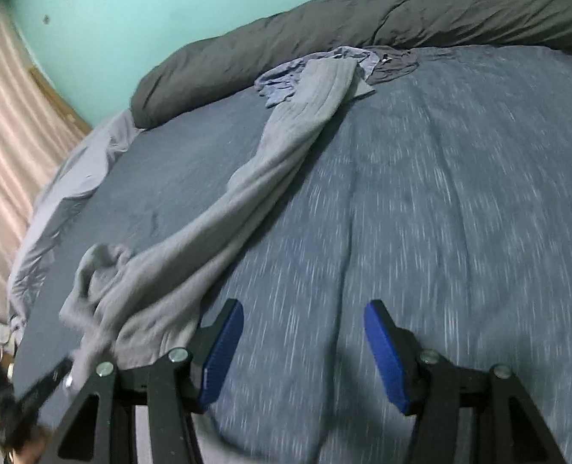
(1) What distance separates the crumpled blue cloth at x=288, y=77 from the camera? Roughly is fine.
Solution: 57 centimeters
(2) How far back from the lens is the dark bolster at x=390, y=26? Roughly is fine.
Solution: 45 centimeters
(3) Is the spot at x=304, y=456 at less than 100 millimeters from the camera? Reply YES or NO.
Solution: NO
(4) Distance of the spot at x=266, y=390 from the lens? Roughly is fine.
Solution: 18 centimeters
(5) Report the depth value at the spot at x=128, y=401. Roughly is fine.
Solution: 6 centimeters
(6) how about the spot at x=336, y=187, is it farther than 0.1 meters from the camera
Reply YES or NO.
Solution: YES
